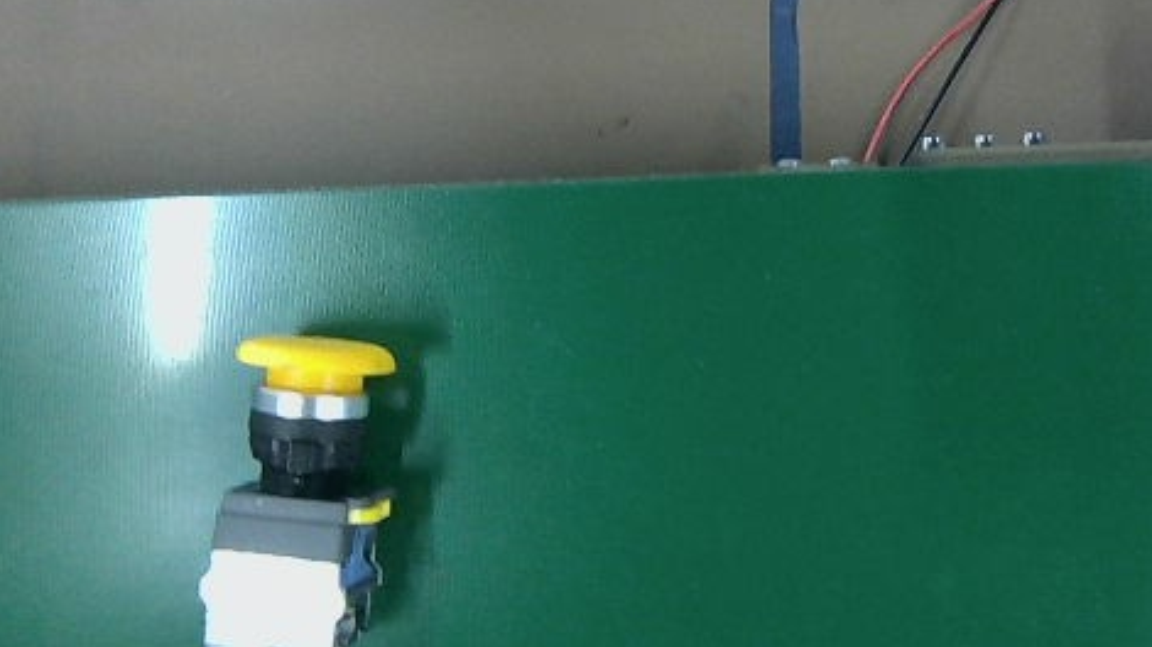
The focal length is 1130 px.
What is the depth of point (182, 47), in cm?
38.6
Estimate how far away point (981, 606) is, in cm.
31.0
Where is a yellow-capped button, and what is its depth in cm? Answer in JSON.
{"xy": [302, 361], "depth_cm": 30.0}
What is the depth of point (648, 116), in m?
0.39
